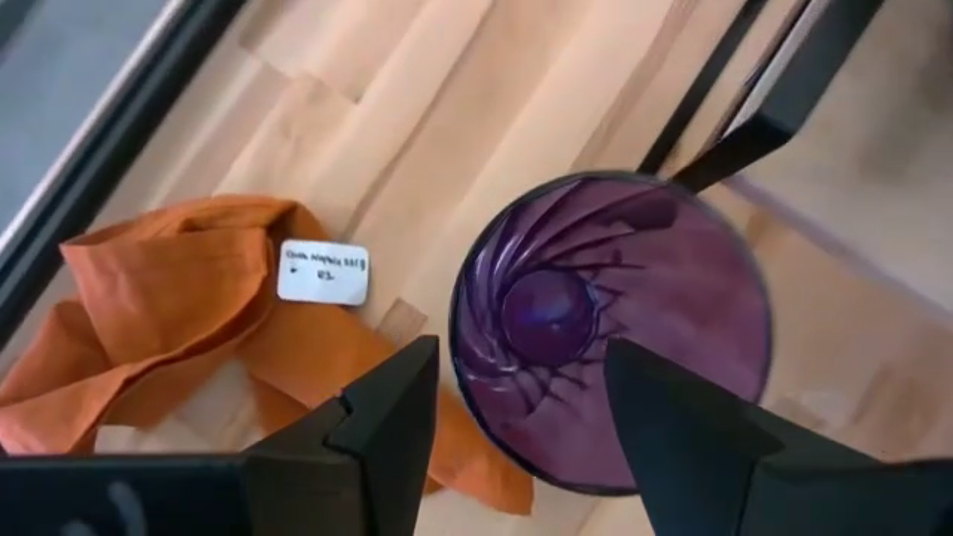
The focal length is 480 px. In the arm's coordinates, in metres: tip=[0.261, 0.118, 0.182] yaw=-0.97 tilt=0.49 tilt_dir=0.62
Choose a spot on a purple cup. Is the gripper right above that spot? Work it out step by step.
Purple cup: pixel (611, 320)
Spot straight below the gripper: (516, 354)
Gap right in the image ≈ 0.028 m
Gap up in the image ≈ 0.010 m
Image right, in the arm's axes = (cos(yaw), sin(yaw)) = (cos(-0.97), sin(-0.97)) = (0.565, -0.825)
Image up, in the arm's axes = (-sin(yaw), cos(yaw)) = (0.825, 0.565)
Move = gap right × image right + gap up × image up = 0.028 × (0.565, -0.825) + 0.010 × (0.825, 0.565) = (0.024, -0.017) m
New position = tip + move = (0.261, 0.118) + (0.024, -0.017) = (0.285, 0.101) m
Length of the move = √(0.024² + (-0.017)²) = 0.029 m
Lined up (within 0.02 m)? 0.029 ≥ 0.02, so no
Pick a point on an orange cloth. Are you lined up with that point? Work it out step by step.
Orange cloth: pixel (179, 313)
Spot straight below the gripper: (516, 354)
Gap right in the image ≈ -0.173 m
Gap up in the image ≈ 0.019 m
Image right, in the arm's axes = (cos(yaw), sin(yaw)) = (cos(-0.97), sin(-0.97)) = (0.565, -0.825)
Image up, in the arm's axes = (-sin(yaw), cos(yaw)) = (0.825, 0.565)
Move = gap right × image right + gap up × image up = -0.173 × (0.565, -0.825) + 0.019 × (0.825, 0.565) = (-0.082, 0.153) m
New position = tip + move = (0.261, 0.118) + (-0.082, 0.153) = (0.179, 0.271) m
Length of the move = √((-0.082)² + 0.153²) = 0.174 m
Lined up (within 0.02 m)? 0.174 ≥ 0.02, so no
